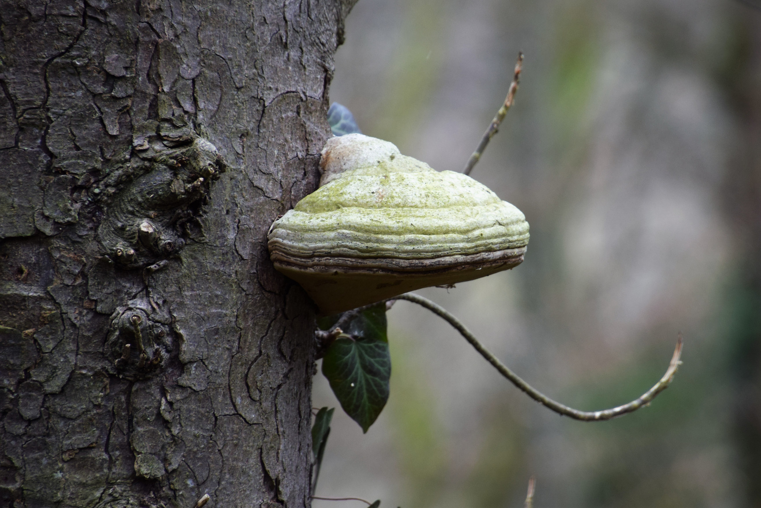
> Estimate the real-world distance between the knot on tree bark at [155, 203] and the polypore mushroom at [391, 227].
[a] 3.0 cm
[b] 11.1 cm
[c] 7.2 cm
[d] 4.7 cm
[b]
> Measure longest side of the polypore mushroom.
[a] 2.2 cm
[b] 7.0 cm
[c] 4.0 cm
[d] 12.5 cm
[d]
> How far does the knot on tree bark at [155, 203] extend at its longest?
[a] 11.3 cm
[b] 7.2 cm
[b]
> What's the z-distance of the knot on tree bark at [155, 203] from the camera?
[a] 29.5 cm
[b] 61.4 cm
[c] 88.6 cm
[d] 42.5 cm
[a]
